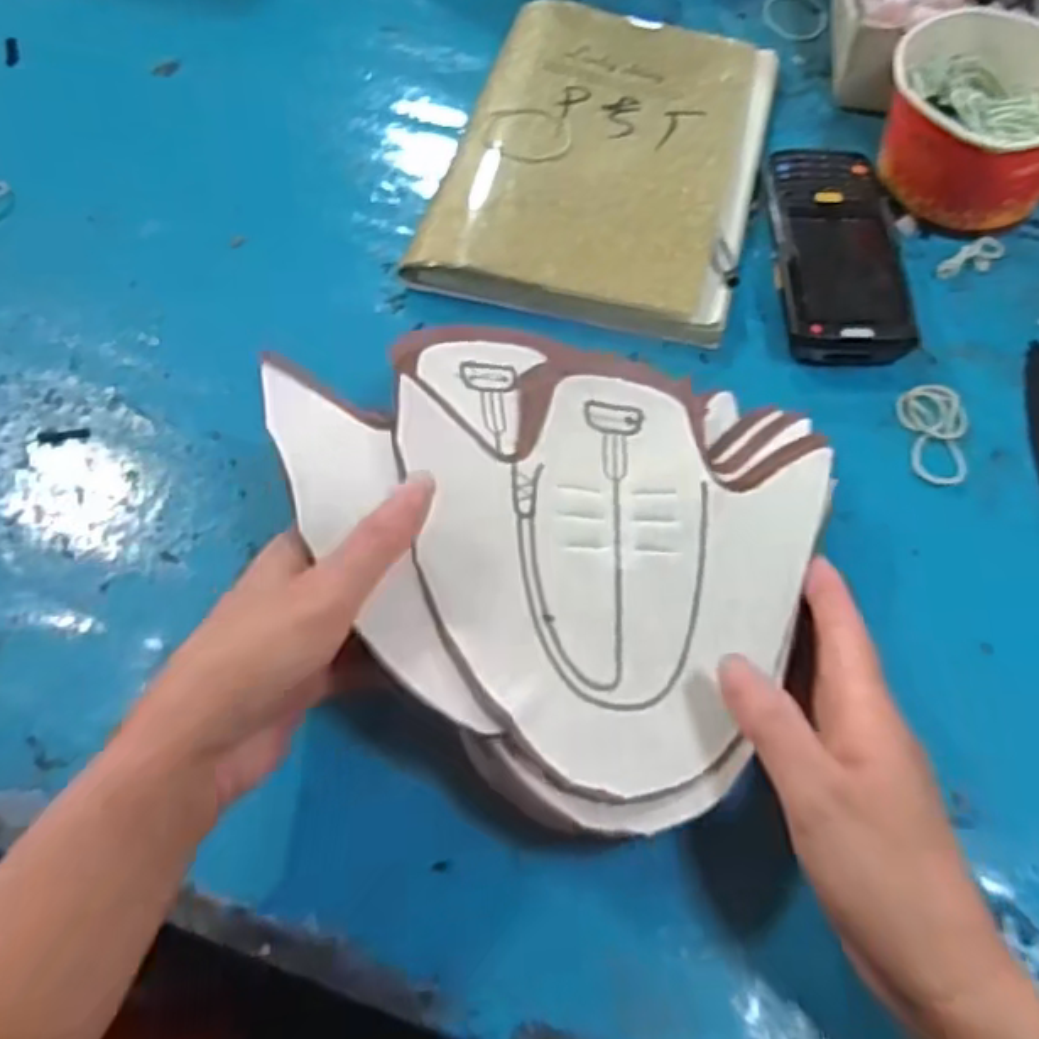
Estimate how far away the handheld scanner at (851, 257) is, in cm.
53.8
